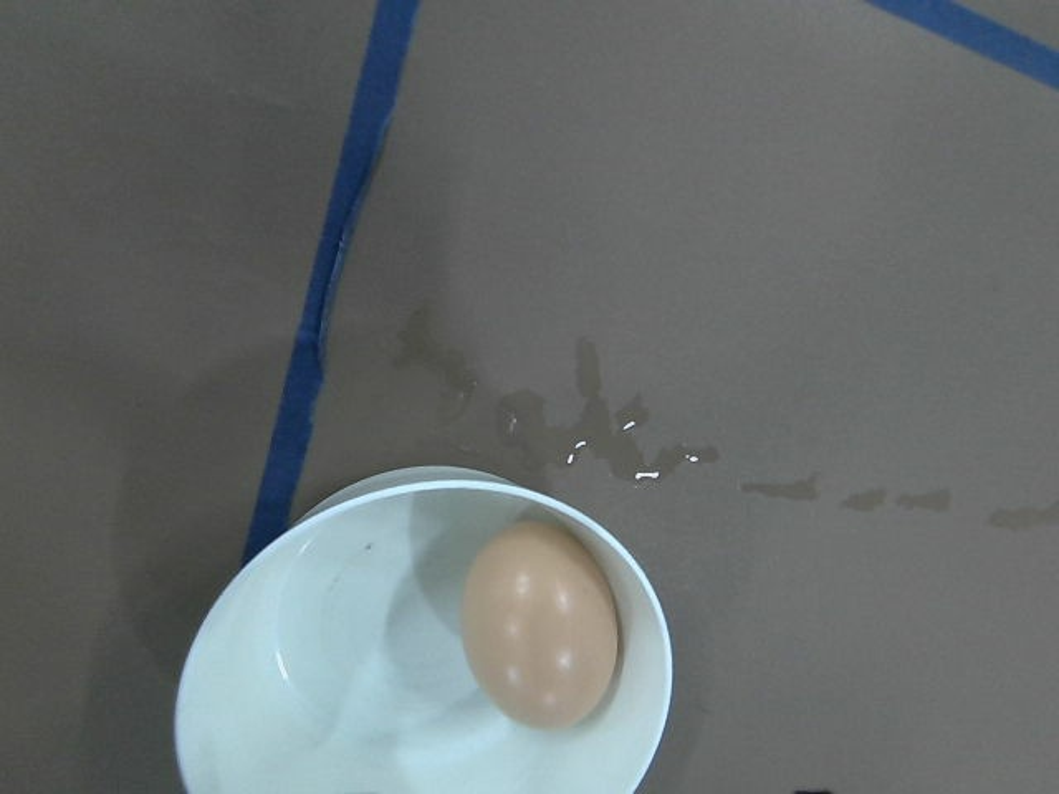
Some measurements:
Relative to the camera, the egg at [556, 660] sits at a depth of 20.8 cm.
Edge to edge, the egg at [556, 660] spans 4.4 cm.
